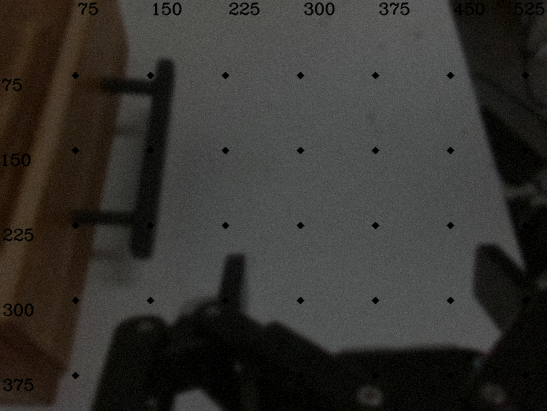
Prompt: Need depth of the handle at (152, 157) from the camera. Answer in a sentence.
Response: The picture puts the handle at (152, 157) at a depth of 14.9 in.

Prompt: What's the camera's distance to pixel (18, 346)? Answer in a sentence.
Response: Measured from the camera, pixel (18, 346) is 10.9 in away.

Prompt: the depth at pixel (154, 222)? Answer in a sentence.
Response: The camera sees pixel (154, 222) at a depth of 14.1 in.

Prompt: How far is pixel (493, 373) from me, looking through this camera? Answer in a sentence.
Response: Along the camera's viewing axis, pixel (493, 373) is 3.9 in out.

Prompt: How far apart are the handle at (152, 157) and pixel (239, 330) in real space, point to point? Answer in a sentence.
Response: The distance from the handle at (152, 157) to pixel (239, 330) is 10.8 in.

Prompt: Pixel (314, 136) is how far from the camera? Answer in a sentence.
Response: By my estimate, pixel (314, 136) is 18.9 in from the camera.

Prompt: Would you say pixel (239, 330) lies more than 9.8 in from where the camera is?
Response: no

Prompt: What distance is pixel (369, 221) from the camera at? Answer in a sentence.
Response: Pixel (369, 221) sits 17.0 in from the camera.

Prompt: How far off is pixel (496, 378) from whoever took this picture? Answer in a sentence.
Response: Seen from the camera, pixel (496, 378) lies at a depth of 3.8 in.

